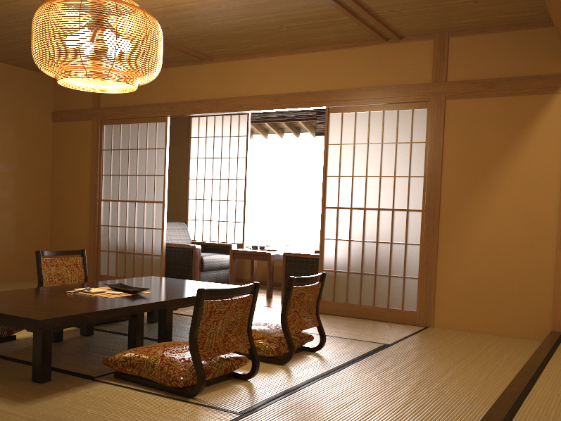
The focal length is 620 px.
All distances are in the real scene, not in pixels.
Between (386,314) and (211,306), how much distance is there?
2865 mm

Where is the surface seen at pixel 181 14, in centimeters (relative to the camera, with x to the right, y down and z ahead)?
(-80, -158, 512)

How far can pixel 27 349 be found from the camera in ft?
12.7

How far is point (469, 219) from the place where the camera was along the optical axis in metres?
5.24

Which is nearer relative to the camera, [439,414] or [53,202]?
[439,414]

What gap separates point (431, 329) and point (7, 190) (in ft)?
16.3

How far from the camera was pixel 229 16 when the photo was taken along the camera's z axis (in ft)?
16.9

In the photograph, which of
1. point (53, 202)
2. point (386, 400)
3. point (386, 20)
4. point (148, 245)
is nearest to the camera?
point (386, 400)

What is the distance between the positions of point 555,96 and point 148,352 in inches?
145

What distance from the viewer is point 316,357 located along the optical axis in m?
4.00

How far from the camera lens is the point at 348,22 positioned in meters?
5.18

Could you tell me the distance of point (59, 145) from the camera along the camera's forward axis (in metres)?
7.63

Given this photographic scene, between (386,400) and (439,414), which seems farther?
(386,400)

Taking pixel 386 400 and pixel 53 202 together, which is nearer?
pixel 386 400

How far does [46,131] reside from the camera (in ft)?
25.0

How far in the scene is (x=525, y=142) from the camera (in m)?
5.05

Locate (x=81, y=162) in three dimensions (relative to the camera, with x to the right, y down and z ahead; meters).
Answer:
(-2.39, -0.57, 7.45)

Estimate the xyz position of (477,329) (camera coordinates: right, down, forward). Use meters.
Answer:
(1.63, 0.99, 5.17)

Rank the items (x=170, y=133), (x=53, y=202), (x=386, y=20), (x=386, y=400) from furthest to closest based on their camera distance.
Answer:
(x=170, y=133)
(x=53, y=202)
(x=386, y=20)
(x=386, y=400)

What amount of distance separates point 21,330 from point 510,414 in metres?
3.09

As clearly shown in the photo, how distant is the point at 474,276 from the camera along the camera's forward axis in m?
5.20

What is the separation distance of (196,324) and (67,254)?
2.66 m

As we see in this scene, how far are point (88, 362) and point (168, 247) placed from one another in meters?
3.64
